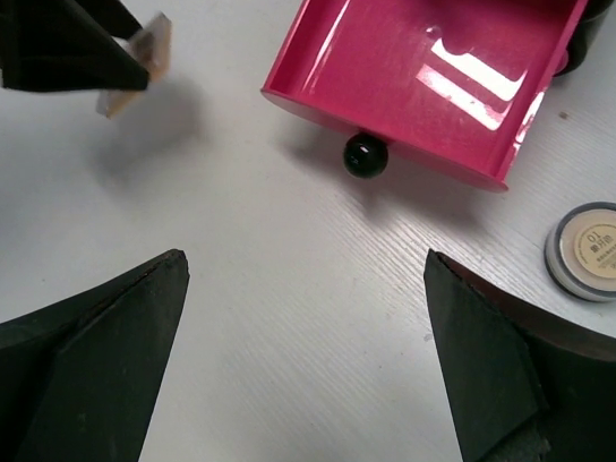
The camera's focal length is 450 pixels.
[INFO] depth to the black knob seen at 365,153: 28.3 centimeters.
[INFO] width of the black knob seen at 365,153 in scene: 2.9 centimeters.
